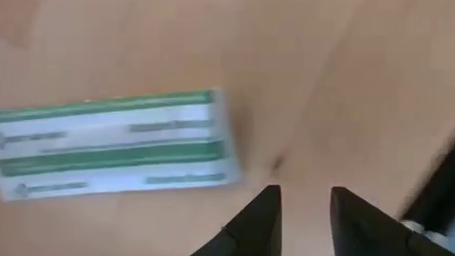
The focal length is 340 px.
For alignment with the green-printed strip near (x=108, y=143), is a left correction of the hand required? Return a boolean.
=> True
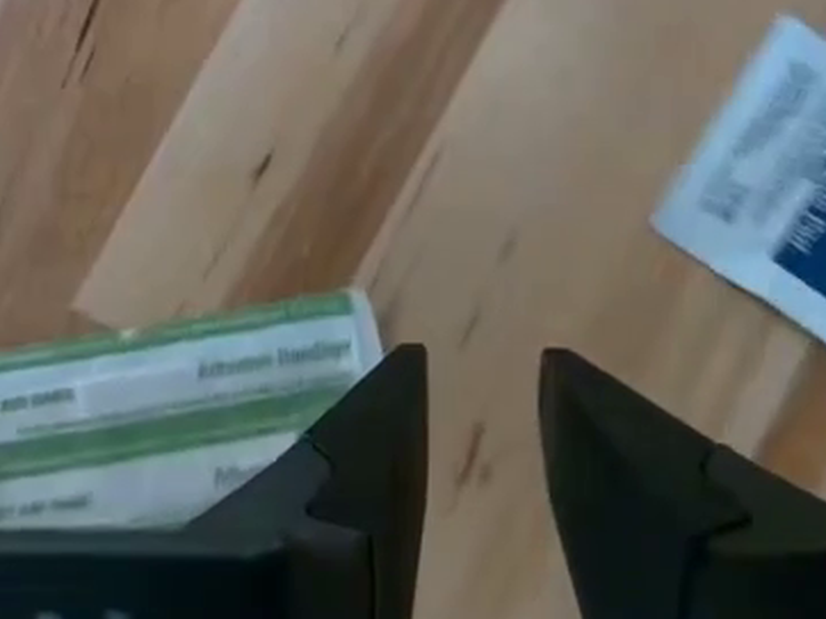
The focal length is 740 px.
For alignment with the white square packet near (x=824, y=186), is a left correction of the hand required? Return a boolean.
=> False
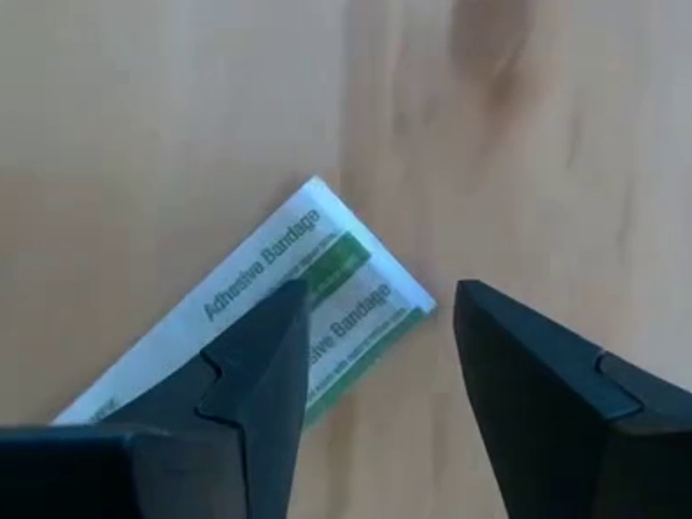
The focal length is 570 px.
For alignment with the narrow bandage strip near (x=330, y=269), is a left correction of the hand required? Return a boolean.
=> True
